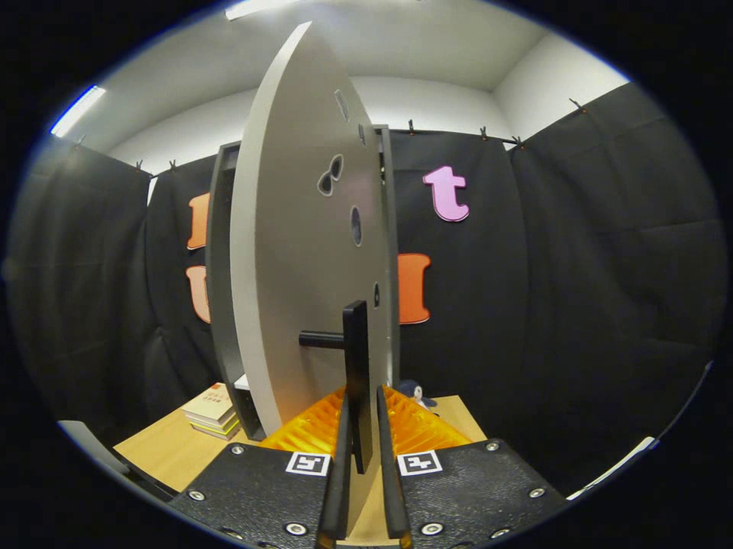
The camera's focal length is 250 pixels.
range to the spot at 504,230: 85.3 centimeters
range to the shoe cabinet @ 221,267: 46.2 centimeters
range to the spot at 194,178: 92.9 centimeters
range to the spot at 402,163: 88.1 centimeters
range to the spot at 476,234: 86.1 centimeters
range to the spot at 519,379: 84.5 centimeters
